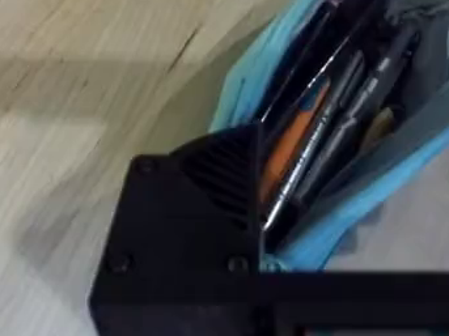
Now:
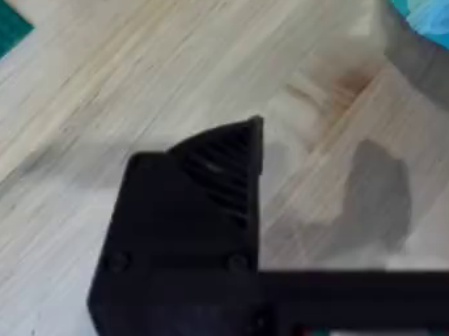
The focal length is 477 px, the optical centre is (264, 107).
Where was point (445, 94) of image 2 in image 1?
out of view
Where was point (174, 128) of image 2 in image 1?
out of view
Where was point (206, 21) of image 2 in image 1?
out of view
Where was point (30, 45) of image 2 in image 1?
out of view
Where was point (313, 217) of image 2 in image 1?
out of view
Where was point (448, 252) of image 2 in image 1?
out of view
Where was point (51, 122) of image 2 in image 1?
out of view
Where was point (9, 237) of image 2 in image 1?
out of view
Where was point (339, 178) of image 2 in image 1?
out of view
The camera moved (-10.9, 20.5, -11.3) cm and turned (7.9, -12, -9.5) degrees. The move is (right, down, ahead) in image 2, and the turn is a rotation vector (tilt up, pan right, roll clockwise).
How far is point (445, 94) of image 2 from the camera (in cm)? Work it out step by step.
Match in image 1: out of view, so can't triangulate
Estimated depth ≈ 35.9 cm
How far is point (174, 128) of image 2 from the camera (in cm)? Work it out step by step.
Match in image 1: out of view, so can't triangulate
Estimated depth ≈ 32.0 cm
